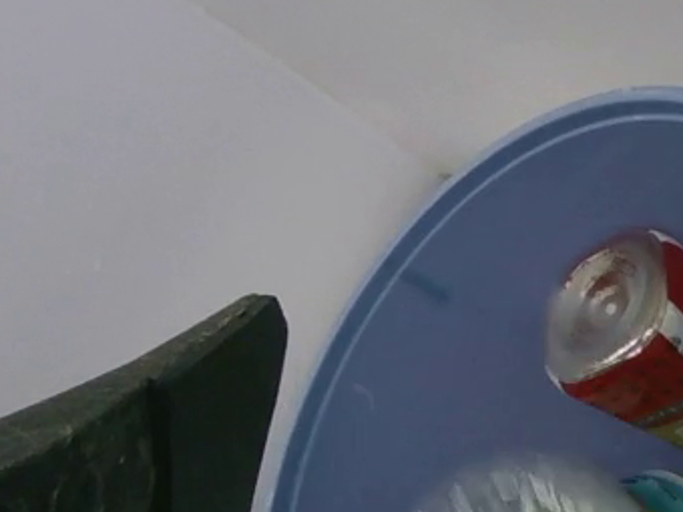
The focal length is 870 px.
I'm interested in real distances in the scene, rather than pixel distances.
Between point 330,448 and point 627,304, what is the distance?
132 millimetres

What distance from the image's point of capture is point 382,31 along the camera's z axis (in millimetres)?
688

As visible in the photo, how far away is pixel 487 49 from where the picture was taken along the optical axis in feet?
2.04

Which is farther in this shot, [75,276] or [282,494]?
[75,276]

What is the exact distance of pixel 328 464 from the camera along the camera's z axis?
0.36 meters

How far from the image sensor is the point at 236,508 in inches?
5.35

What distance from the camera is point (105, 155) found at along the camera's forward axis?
0.82m

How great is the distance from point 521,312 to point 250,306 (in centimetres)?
25.4

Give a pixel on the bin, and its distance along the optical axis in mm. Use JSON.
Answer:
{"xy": [364, 378], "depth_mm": 374}

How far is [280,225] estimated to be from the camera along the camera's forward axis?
2.929 feet

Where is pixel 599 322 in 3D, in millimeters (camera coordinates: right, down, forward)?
(102, 27, 336)

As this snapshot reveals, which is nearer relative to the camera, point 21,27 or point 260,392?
point 260,392

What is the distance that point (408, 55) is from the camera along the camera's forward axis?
0.71m

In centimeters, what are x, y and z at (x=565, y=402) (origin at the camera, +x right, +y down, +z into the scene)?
(10.2, 6.7, 39.1)

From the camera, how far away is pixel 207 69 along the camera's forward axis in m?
0.85

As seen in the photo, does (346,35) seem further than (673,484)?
Yes

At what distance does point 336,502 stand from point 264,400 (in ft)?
0.73

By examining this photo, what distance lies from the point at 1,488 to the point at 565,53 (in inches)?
21.19
